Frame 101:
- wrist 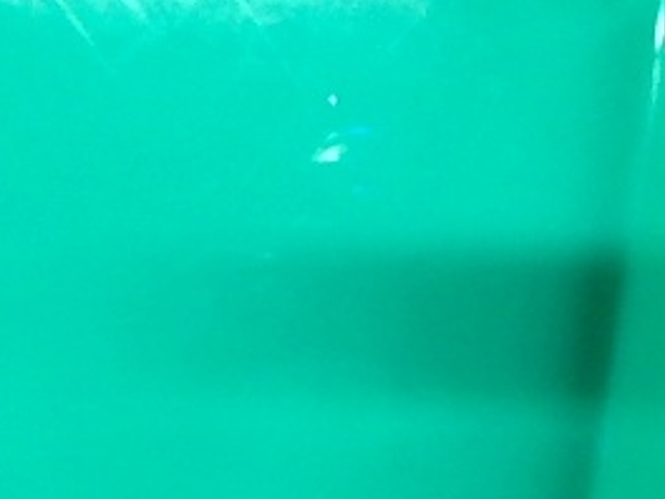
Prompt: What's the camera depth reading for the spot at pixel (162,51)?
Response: Along the camera's viewing axis, the spot at pixel (162,51) is 19.5 cm out.

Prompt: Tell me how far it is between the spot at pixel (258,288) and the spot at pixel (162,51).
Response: The spot at pixel (258,288) and the spot at pixel (162,51) sit about 4.9 cm from each other.

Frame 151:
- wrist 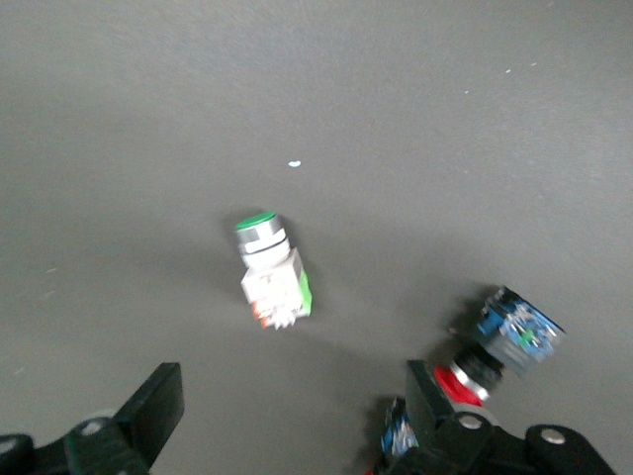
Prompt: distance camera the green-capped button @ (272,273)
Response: The green-capped button @ (272,273) appears at a camera distance of 21.3 cm.

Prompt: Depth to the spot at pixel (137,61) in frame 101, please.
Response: Relative to the camera, the spot at pixel (137,61) in frame 101 sits at a depth of 19.6 cm.

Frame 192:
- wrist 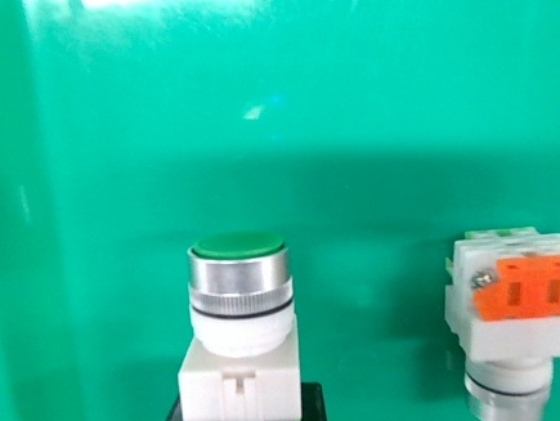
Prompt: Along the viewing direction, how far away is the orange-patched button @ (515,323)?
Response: The camera's distance to the orange-patched button @ (515,323) comes out to 14.8 cm.

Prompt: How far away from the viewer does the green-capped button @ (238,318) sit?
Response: Measured from the camera, the green-capped button @ (238,318) is 12.5 cm away.

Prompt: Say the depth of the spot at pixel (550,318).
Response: As far as I can tell, the spot at pixel (550,318) is 14.8 cm from the camera.

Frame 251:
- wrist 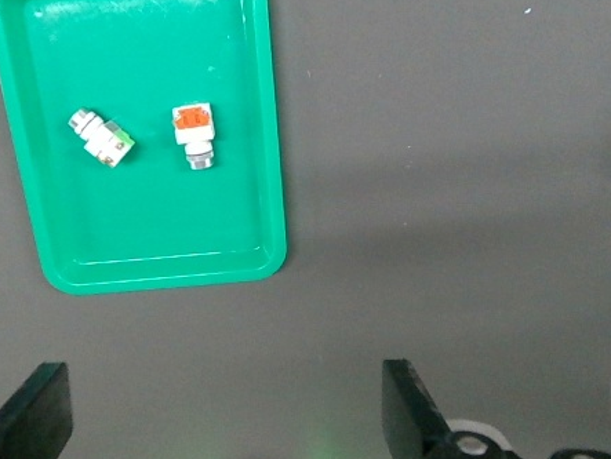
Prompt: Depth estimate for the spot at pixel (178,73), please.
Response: From the lens, the spot at pixel (178,73) is about 52.5 cm away.

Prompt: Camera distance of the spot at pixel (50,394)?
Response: In camera coordinates, the spot at pixel (50,394) has a depth of 13.6 cm.

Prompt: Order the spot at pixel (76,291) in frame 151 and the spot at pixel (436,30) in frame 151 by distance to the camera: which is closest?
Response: Of the spot at pixel (76,291) in frame 151 and the spot at pixel (436,30) in frame 151, nearest the camera position is the spot at pixel (436,30) in frame 151.

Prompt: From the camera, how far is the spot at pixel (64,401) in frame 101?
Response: The camera depth at the spot at pixel (64,401) in frame 101 is 20.7 cm.

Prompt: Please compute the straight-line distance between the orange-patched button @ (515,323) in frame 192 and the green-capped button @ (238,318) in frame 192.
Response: The vector from the orange-patched button @ (515,323) in frame 192 to the green-capped button @ (238,318) in frame 192 has a length of 8.5 cm.

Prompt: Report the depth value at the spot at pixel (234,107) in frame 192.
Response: The spot at pixel (234,107) in frame 192 lies at roughly 16.4 cm from the camera.

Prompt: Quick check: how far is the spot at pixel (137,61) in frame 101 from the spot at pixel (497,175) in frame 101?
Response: As the crow flies, the spot at pixel (137,61) in frame 101 to the spot at pixel (497,175) in frame 101 is 7.3 cm.

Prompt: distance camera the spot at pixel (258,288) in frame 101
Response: Measured from the camera, the spot at pixel (258,288) in frame 101 is 20.1 cm away.

